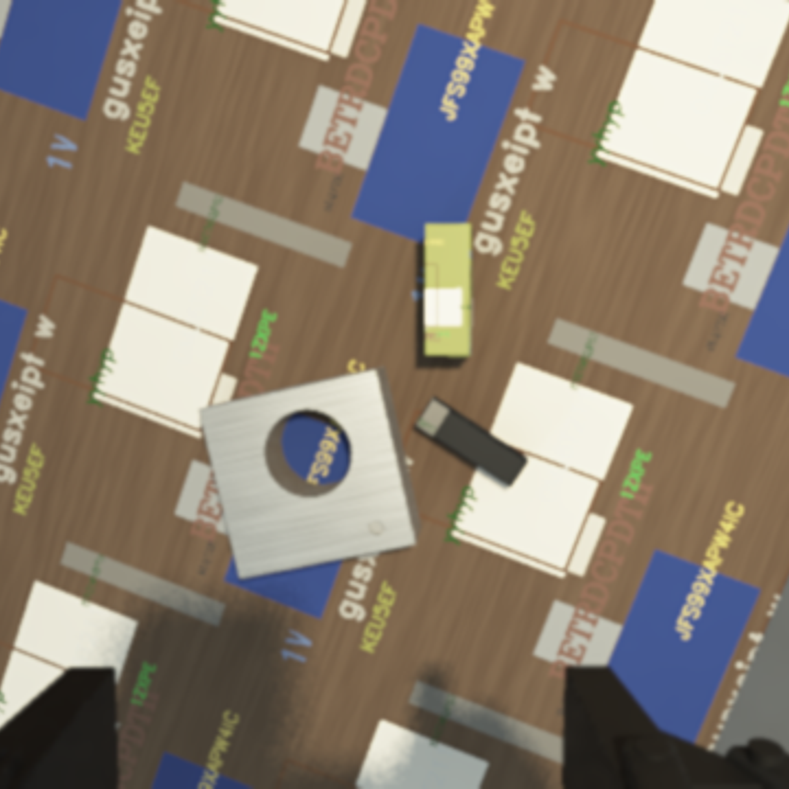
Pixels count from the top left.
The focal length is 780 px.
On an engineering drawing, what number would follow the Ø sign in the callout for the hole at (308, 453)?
3.9 cm.
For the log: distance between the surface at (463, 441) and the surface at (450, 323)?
5.7 cm.
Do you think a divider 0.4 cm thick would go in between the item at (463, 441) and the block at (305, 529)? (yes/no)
Yes.
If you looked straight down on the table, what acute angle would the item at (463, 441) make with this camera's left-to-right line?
33 degrees.
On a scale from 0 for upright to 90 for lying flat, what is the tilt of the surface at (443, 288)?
90 degrees.
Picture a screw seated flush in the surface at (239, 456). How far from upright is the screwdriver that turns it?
0 degrees.
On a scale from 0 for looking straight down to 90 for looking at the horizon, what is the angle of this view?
8 degrees.
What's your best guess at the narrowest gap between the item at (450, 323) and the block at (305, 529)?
2.2 cm.
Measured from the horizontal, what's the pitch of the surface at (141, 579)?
0 degrees.
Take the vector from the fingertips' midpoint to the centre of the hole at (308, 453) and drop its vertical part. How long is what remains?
5.5 cm.
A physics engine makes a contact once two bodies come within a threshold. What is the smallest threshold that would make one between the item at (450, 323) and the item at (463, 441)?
2.0 cm.
